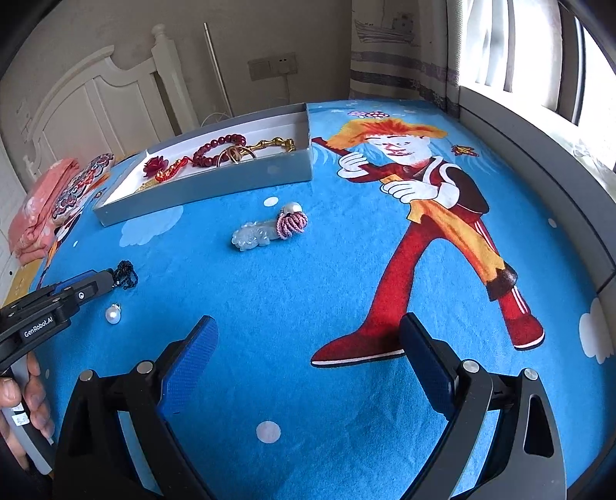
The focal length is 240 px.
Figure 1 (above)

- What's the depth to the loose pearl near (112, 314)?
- Estimated at 0.134 m.
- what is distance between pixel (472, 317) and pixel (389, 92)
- Roughly 0.578 m.
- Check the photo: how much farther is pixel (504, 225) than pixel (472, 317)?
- Around 0.036 m, I think.
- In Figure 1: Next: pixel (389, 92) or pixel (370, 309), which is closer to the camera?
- pixel (370, 309)
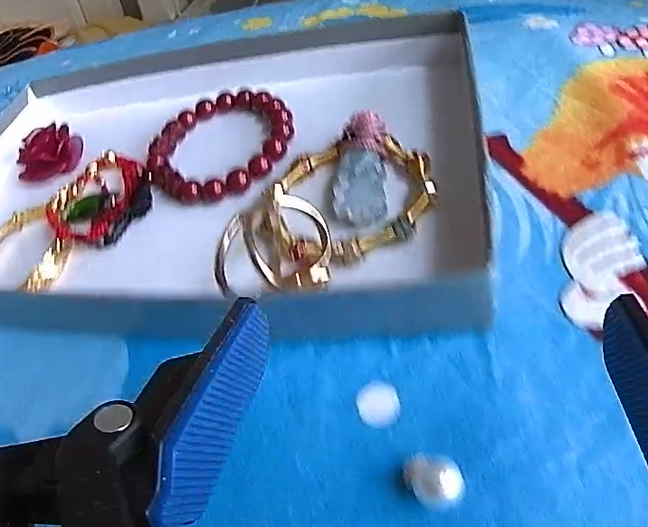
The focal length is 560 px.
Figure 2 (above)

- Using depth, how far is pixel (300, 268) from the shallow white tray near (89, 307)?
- It's about 0.080 m.
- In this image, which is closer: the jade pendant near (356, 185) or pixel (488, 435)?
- Pixel (488, 435) is the nearer one.
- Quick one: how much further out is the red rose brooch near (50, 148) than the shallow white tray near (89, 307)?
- Around 0.092 m deeper.
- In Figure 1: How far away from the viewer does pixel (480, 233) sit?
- 0.146 m.
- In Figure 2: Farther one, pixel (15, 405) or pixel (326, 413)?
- Pixel (15, 405) is the more distant one.
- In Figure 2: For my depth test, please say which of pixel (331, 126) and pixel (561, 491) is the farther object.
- Pixel (331, 126) is further away.
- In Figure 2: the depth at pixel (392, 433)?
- Depth: 0.161 m.
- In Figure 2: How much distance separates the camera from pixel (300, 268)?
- 0.202 m, roughly.
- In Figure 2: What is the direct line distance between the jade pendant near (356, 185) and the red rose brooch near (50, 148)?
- It's about 0.187 m.
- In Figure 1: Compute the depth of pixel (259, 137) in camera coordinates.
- Around 0.296 m.
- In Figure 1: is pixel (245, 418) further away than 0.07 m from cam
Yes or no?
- Yes
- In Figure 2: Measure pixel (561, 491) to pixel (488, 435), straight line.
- Looks like 0.027 m.
